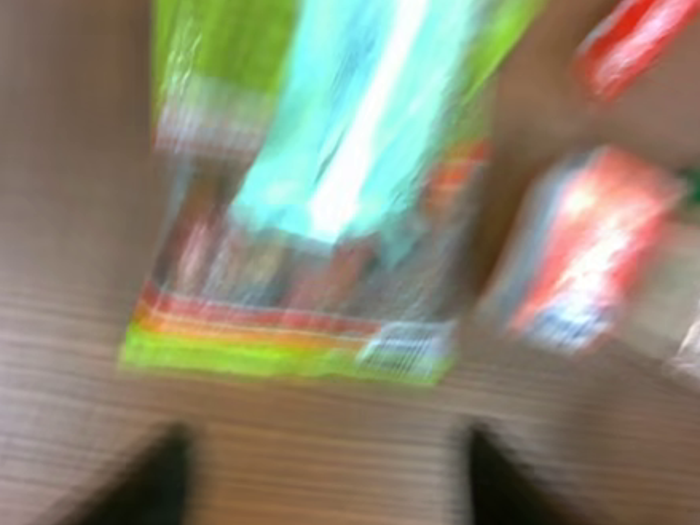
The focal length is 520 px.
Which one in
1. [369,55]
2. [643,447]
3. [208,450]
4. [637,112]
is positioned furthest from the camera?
[643,447]

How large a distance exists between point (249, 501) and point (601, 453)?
0.622 feet

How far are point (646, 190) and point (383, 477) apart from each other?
18.1cm

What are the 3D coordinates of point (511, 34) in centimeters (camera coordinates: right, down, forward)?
(6.2, -8.8, 20.2)

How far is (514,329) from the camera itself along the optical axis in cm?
24.8

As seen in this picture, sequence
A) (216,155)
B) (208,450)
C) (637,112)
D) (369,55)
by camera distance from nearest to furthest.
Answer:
(208,450) < (369,55) < (216,155) < (637,112)

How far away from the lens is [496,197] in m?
0.225

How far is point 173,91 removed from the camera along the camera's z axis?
174 millimetres

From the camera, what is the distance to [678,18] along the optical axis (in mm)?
215

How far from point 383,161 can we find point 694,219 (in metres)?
0.161

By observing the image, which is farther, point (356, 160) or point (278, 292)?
point (278, 292)

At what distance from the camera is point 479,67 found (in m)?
0.198

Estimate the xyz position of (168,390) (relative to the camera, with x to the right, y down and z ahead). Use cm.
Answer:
(-8.0, 5.6, 22.5)

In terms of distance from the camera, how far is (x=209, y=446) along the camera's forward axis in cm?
8.1

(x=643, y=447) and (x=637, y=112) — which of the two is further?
(x=643, y=447)

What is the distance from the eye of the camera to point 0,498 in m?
0.227

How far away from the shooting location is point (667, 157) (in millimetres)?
234

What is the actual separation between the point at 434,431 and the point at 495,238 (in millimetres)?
101

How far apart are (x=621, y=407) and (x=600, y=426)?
1.5 cm

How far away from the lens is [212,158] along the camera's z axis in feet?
0.609

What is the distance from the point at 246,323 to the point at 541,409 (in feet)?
0.538

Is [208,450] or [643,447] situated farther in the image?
[643,447]

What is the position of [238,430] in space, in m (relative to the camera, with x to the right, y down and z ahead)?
(-0.052, 0.078, 0.238)
